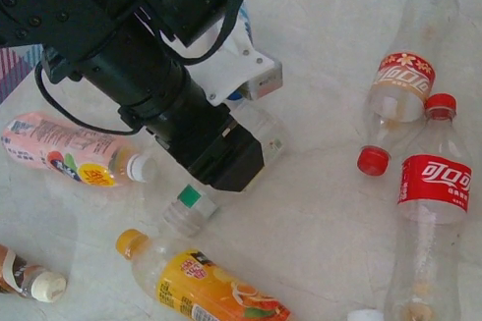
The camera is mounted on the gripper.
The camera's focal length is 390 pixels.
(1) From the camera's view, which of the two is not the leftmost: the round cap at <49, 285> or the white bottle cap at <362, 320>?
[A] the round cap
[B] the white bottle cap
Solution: B
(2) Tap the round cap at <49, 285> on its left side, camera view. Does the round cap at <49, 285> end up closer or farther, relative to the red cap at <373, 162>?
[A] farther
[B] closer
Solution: B
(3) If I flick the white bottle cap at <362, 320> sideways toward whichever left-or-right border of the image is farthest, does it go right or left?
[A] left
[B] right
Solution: A
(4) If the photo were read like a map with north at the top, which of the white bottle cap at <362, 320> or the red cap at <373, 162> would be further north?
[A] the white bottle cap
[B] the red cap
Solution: B
